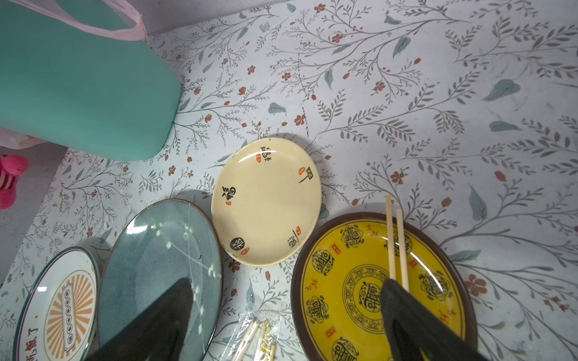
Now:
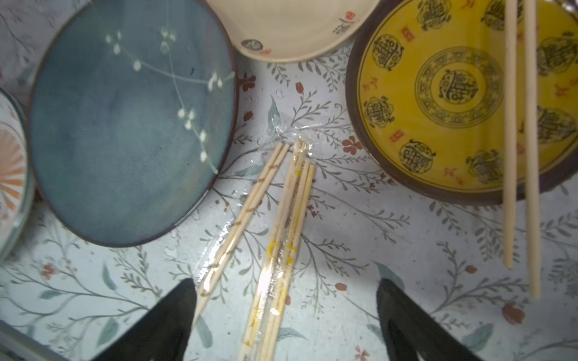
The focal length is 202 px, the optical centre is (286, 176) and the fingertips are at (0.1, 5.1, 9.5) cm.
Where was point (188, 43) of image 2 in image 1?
[199, 237]
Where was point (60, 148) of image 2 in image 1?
[114, 303]
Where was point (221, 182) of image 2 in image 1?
[213, 346]
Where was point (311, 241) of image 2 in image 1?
out of view
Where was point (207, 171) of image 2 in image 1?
[201, 343]
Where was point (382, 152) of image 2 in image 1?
[317, 349]
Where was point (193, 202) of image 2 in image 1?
out of view
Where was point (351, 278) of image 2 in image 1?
out of view
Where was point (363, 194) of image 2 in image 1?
out of view
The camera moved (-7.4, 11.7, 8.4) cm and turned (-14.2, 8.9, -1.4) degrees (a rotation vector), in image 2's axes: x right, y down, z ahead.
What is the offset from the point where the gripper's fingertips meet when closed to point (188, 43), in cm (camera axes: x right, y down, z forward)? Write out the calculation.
In image 1: (199, 237)
Lens distortion: small, but non-square pixels can throw off triangulation
Depth by eye: about 17.8 cm
Right of the camera: about -8.7 cm
Down from the camera: about -11.0 cm
Offset = (right, down, depth) - fingertips = (-8.7, -11.0, 17.8) - (0.1, 5.1, 9.5) = (-8.8, -16.1, 8.3) cm
Between the fingers? no
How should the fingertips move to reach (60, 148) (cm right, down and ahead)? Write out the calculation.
In image 1: (114, 303)
Lens distortion: small, but non-square pixels can throw off triangulation
Depth by eye: about 19.3 cm
Right of the camera = (x - centre x) * depth / focal length = (60 - 286) * 19.3 / 202 = -21.6 cm
Down from the camera = (y - centre y) * depth / focal length = (148 - 176) * 19.3 / 202 = -2.7 cm
Offset = (right, down, depth) - fingertips = (-21.6, -2.7, 19.3) - (0.1, 5.1, 9.5) = (-21.7, -7.8, 9.8) cm
Between the fingers? no
